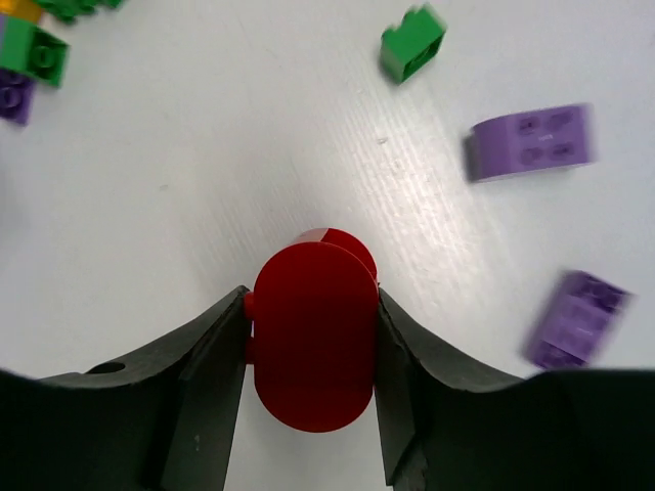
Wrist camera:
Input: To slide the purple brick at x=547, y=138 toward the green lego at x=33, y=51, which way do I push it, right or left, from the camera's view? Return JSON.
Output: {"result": "left"}
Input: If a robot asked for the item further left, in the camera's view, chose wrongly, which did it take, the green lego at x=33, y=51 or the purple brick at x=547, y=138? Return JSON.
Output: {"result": "the purple brick"}
